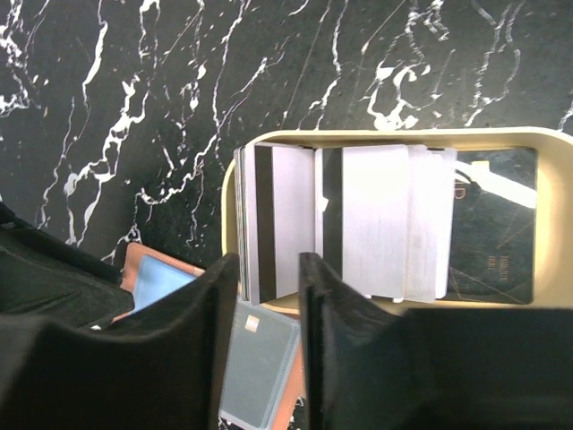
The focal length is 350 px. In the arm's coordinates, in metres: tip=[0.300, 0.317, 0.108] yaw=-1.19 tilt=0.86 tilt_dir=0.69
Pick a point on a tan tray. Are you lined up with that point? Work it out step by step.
Tan tray: at (553, 145)
Where the gripper would land if lowered vertically: (291, 246)
Offset right in the picture ≈ 0.123 m
Offset up in the picture ≈ 0.051 m
Picture right, in the arm's axes = (cos(yaw), sin(yaw)) = (cos(-1.19), sin(-1.19)) = (0.372, -0.928)
Picture up, in the arm's axes = (-sin(yaw), cos(yaw)) = (0.928, 0.372)
Move = offset right × picture right + offset up × picture up = 0.123 × (0.372, -0.928) + 0.051 × (0.928, 0.372) = (0.093, -0.095) m
Goal = tip + move = (0.300, 0.317) + (0.093, -0.095) = (0.393, 0.222) m
Length of the move = √(0.093² + (-0.095)²) = 0.133 m
Lined up (within 0.02 m)? 0.133 ≥ 0.02, so no
